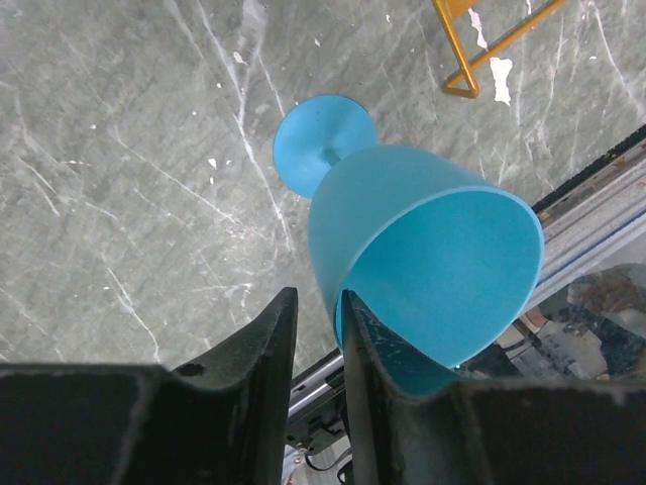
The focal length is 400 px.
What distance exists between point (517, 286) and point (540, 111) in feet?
0.687

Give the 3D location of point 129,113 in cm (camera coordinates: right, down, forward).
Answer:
(-11.5, -7.9, 23.6)

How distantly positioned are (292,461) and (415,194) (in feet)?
1.410

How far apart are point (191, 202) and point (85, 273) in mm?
94

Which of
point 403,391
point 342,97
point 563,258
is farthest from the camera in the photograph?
point 563,258

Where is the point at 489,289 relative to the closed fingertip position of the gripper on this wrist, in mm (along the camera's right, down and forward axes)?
(71, 0, 20)

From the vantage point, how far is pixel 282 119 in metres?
0.260

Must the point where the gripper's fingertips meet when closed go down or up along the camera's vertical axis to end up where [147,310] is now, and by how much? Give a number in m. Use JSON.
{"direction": "down", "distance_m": 0.033}

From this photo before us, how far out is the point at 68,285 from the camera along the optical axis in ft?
0.928

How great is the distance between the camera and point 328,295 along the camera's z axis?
0.138 meters

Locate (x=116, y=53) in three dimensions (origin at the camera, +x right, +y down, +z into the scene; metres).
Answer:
(-0.115, -0.107, 0.218)

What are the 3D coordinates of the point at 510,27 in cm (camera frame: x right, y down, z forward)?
(12.8, -14.7, 26.5)

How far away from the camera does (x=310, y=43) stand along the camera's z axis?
0.789 feet

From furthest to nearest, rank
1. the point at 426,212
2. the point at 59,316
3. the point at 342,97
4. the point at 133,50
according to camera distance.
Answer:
the point at 59,316 > the point at 342,97 > the point at 133,50 > the point at 426,212

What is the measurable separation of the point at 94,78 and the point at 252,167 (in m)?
0.104

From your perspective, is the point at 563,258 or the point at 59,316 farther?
the point at 563,258

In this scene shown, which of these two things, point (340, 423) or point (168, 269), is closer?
point (168, 269)

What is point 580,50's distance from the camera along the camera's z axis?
28.6 cm

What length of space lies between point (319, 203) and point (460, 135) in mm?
179

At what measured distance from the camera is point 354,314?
0.386ft

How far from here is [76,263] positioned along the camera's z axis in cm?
27.6

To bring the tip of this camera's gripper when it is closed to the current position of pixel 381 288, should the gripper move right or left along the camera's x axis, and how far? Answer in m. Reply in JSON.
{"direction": "right", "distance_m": 0.029}

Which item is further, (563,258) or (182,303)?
(563,258)

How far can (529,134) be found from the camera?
1.027 feet

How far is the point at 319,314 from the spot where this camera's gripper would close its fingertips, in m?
0.213

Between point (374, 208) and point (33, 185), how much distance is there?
22.8cm

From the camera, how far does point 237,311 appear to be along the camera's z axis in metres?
0.333
